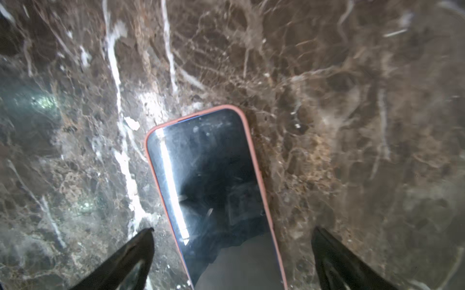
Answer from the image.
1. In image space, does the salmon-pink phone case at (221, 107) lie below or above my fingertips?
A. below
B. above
B
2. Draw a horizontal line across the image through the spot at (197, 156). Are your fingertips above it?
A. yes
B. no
B
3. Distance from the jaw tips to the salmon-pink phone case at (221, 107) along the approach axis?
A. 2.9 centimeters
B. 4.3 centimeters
B
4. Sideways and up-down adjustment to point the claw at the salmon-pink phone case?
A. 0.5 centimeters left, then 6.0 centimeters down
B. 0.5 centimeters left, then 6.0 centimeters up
B
